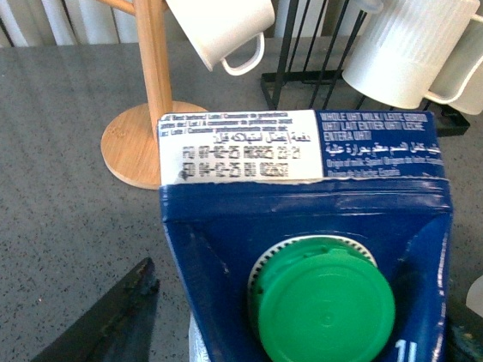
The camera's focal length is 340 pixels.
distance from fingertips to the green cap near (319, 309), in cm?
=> The fingertips are 3.3cm from the green cap near (319, 309).
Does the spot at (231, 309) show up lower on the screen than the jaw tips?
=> Yes.
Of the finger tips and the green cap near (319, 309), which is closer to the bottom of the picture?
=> The green cap near (319, 309) is nearer the bottom of the picture than the finger tips.
